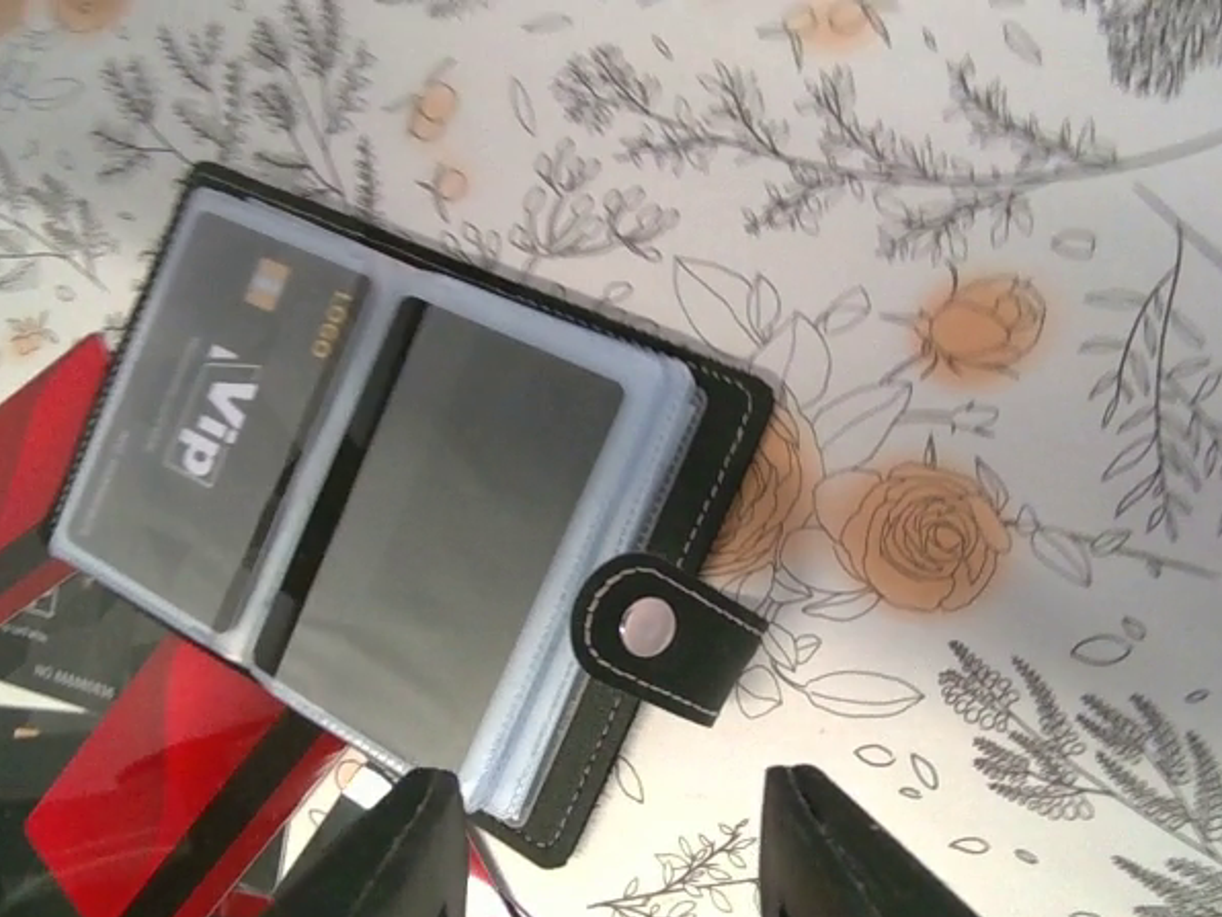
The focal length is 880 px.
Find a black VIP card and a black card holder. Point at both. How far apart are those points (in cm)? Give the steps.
Black VIP card: at (255, 302), depth ≈ 19.9 cm
Black card holder: at (683, 678), depth ≈ 14.7 cm
Gap across the image ≈ 11.9 cm
Depth gap = 19.9 − 14.7 = 5.2 cm
Distance = √(gap across the image² + depth gap²) = √(11.9² + 5.2²) = 13.0 cm
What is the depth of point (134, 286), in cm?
22.5
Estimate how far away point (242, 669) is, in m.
0.20
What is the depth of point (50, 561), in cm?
22.6
